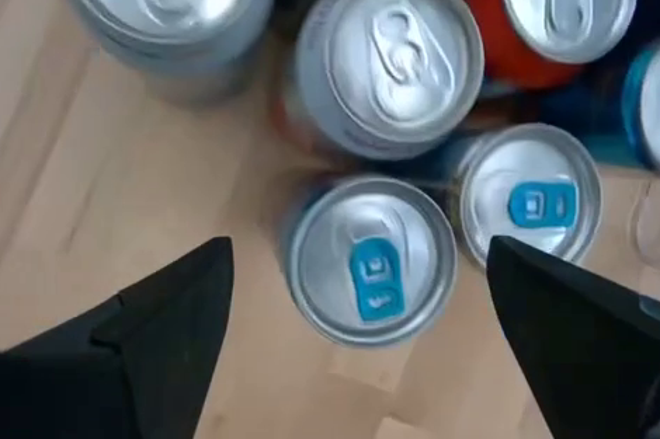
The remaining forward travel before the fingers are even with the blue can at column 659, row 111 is 6cm.
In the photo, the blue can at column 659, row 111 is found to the right of the gripper.
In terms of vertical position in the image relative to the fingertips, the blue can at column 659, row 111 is further up.
